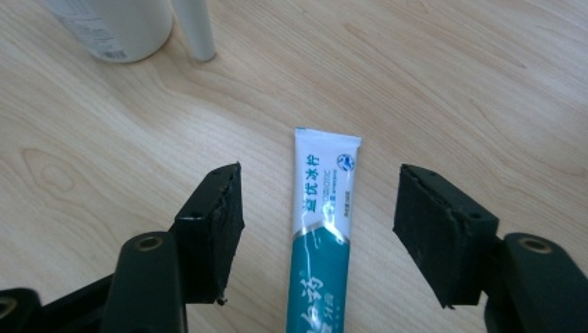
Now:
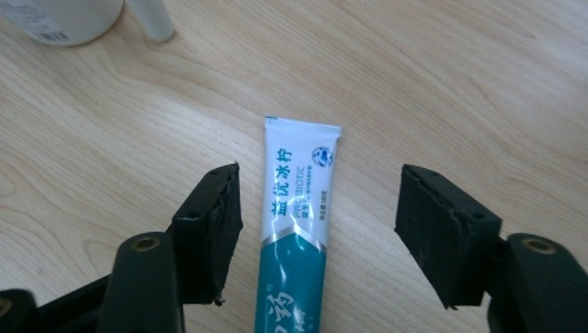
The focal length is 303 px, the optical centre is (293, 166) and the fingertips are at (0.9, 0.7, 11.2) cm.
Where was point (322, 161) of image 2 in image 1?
[345, 166]
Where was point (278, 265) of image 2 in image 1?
[308, 255]
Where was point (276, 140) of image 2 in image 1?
[306, 148]
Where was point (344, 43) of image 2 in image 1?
[361, 67]
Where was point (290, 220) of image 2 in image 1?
[318, 215]
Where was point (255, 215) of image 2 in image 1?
[285, 212]
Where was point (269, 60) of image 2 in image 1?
[297, 79]
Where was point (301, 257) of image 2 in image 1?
[328, 248]
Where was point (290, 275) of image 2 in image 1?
[320, 263]
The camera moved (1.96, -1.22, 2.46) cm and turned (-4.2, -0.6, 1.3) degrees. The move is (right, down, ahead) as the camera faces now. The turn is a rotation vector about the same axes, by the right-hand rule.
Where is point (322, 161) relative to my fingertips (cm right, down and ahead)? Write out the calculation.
Same point in image 1: (345, 166)
Lens distortion: small
With the camera's turn undone = (345, 166) rotated by (4.2, 0.6, -1.3) degrees = (348, 143)
Disparity in x = 348 - 322 = 26 px
Pixels from centre = 348 - 293 = 55 px
Depth = (focal length * move right - pixels from centre * move ahead) / disparity = (303 * 1.96 - 55 * 2.46) / 26 = (593.88 - 135.3) / 26 = 458.58 / 26 = 17.6 cm
Right of the camera = (x - centre x) * depth / focal length = (322 - 293) * 17.6 / 303 = 1.7 cm
Down from the camera = (y - centre y) * depth / focal length = (161 - 166) * 17.6 / 303 = -0.3 cm
Offset = (right, down, depth) - fingertips = (1.7, -0.3, 17.6) - (0.9, 0.7, 11.2) = (0.8, -1.0, 6.4) cm
Would closing now pinch that exact spot? no
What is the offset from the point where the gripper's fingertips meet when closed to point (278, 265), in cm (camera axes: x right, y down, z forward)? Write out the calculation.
Same point in image 1: (308, 255)
Lens distortion: small
With the camera's turn undone = (308, 255) rotated by (4.2, 0.6, -1.3) degrees = (313, 231)
Disparity in x = 313 - 278 = 35 px
Pixels from centre = 313 - 293 = 20 px
Depth = (focal length * move right - pixels from centre * move ahead) / disparity = (303 * 1.96 - 20 * 2.46) / 35 = (593.88 - 49.2) / 35 = 544.68 / 35 = 15.6 cm
Right of the camera = (x - centre x) * depth / focal length = (278 - 293) * 15.6 / 303 = -0.8 cm
Down from the camera = (y - centre y) * depth / focal length = (265 - 166) * 15.6 / 303 = 5.1 cm
Offset = (right, down, depth) - fingertips = (-0.8, 5.1, 15.6) - (0.9, 0.7, 11.2) = (-1.7, 4.4, 4.4) cm
Would closing now pinch that exact spot? no
